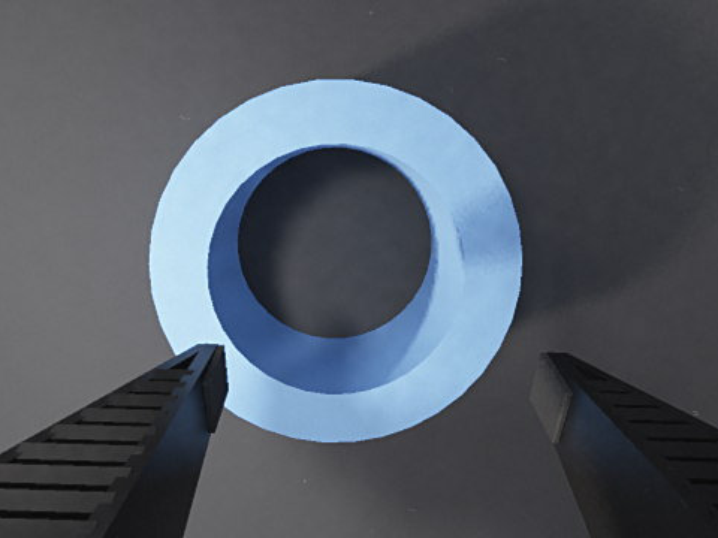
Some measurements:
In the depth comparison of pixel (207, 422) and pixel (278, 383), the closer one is pixel (207, 422).
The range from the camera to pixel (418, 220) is 18.9 cm.
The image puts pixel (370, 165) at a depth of 18.3 cm.
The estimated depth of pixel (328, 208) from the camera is 18.5 cm.
